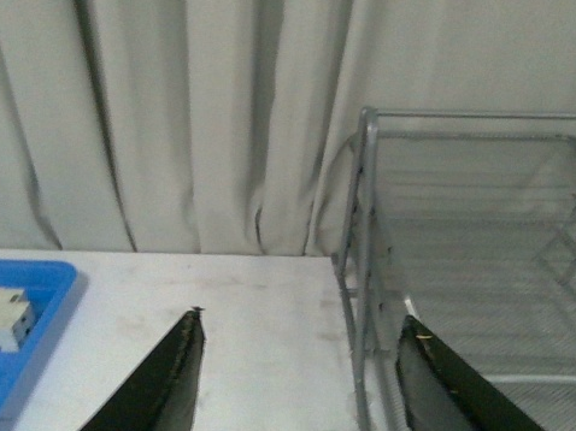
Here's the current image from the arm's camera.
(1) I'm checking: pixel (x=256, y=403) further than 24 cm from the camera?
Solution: yes
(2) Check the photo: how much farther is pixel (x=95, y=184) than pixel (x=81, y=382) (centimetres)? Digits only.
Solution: 10.8
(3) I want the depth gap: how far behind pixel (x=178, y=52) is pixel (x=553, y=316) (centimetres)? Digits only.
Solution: 8.0
